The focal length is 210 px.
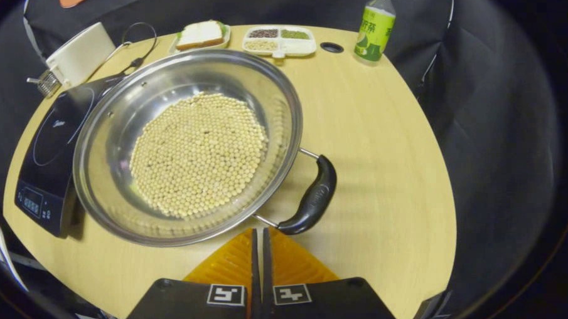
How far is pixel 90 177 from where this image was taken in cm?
15.3

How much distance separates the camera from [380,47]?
1.021 feet

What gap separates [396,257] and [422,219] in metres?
0.07

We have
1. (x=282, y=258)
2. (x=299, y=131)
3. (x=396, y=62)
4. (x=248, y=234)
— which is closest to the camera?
(x=282, y=258)

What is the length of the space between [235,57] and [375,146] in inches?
8.97

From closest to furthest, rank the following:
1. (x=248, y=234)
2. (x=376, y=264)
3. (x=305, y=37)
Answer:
(x=248, y=234)
(x=376, y=264)
(x=305, y=37)

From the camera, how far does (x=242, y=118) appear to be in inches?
9.31

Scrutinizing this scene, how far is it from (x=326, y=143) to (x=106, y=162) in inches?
11.53

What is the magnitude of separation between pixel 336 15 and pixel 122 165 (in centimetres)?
76.5

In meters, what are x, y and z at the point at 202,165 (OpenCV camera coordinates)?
(-0.091, 0.009, 0.214)

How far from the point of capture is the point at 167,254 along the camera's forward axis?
17.7 centimetres

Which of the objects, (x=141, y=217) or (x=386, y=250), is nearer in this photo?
(x=141, y=217)

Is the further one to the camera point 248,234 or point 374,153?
point 374,153

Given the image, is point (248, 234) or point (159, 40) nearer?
point (248, 234)

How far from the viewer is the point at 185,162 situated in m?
0.21

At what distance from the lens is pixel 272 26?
1.413 ft

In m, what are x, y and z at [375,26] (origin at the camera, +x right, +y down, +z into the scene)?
(0.184, -0.276, 0.268)

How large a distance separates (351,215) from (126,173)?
280mm

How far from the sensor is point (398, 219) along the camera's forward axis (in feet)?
0.69

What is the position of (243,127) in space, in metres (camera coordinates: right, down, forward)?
(-0.047, -0.043, 0.232)

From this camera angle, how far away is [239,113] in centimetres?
23.9

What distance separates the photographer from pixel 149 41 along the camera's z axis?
1.427ft

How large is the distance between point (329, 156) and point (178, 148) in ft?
0.62
